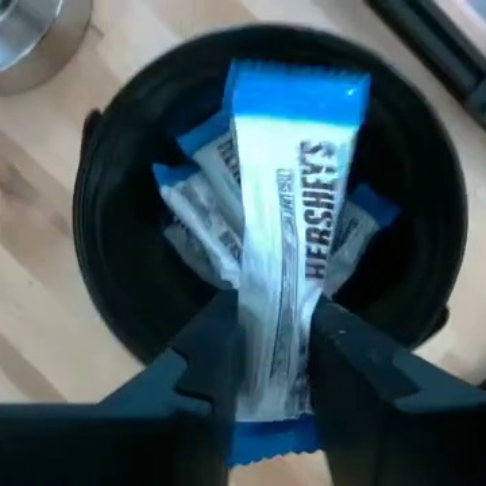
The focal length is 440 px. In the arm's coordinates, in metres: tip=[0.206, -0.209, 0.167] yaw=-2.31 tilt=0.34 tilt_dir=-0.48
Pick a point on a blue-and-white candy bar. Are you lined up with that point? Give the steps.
Blue-and-white candy bar: pixel (286, 204)
Where the gripper would land: (280, 314)
Error right in the picture ≈ 0.002 m
Error up in the picture ≈ 0.026 m
Picture right, in the arm's axes = (cos(yaw), sin(yaw)) = (cos(-2.31), sin(-2.31)) = (-0.674, -0.739)
Picture up, in the arm's axes = (-sin(yaw), cos(yaw)) = (0.739, -0.674)
Move = error right × picture right + error up × picture up = 0.002 × (-0.674, -0.739) + 0.026 × (0.739, -0.674) = (0.018, -0.019) m
Goal = tip + move = (0.206, -0.209) + (0.018, -0.019) = (0.224, -0.228) m
Distance to move = √(0.018² + (-0.019)²) = 0.026 m
Lined up (within 0.02 m)? 0.026 ≥ 0.02, so no
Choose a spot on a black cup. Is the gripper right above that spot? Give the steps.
Black cup: pixel (99, 204)
Where the gripper would land: (280, 314)
Error right in the picture ≈ -0.074 m
Error up in the picture ≈ 0.031 m
Picture right, in the arm's axes = (cos(yaw), sin(yaw)) = (cos(-2.31), sin(-2.31)) = (-0.674, -0.739)
Picture up, in the arm's axes = (-sin(yaw), cos(yaw)) = (0.739, -0.674)
Move = error right × picture right + error up × picture up = -0.074 × (-0.674, -0.739) + 0.031 × (0.739, -0.674) = (0.073, 0.034) m
Goal = tip + move = (0.206, -0.209) + (0.073, 0.034) = (0.279, -0.175) m
Distance to move = √(0.073² + 0.034²) = 0.081 m
Lined up (within 0.02 m)? 0.081 ≥ 0.02, so no
